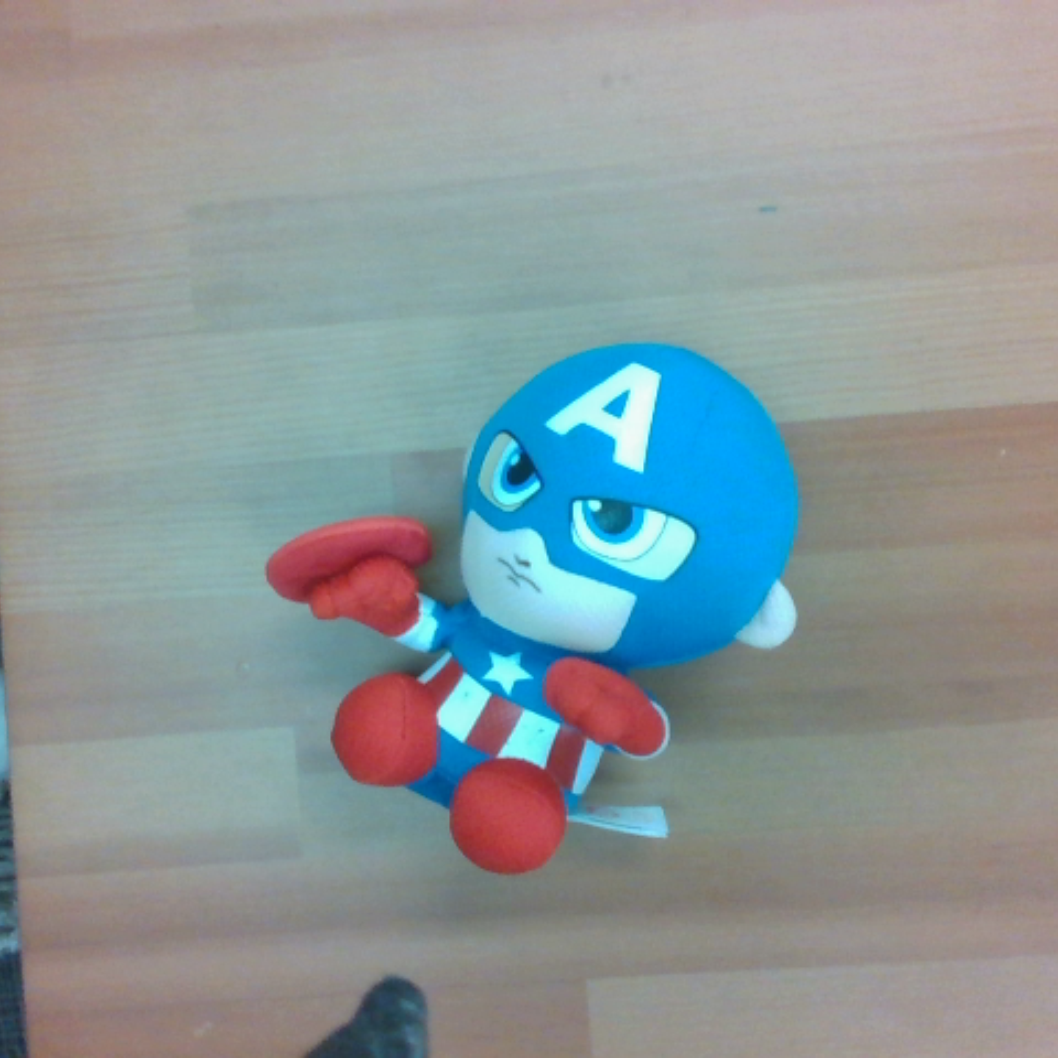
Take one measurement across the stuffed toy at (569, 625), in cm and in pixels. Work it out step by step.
Physical size ≈ 14.8 cm
Endpoints: (350, 773), (793, 475)
Size in pixels = √((793 - 350)² + (773 - 475)²) = 534 px
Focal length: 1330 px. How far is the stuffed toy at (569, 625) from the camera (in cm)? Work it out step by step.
Distance from the camera = focal length × physical size / size in pixels = 1330 × 14.8 / 534 = 36.9 cm
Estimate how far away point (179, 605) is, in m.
0.44
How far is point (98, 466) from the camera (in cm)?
44.1
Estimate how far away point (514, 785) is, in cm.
35.9
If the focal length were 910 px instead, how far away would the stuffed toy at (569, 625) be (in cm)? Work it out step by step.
Distance from the camera = focal length × physical size / size in pixels = 910 × 14.8 / 534 = 25.2 cm
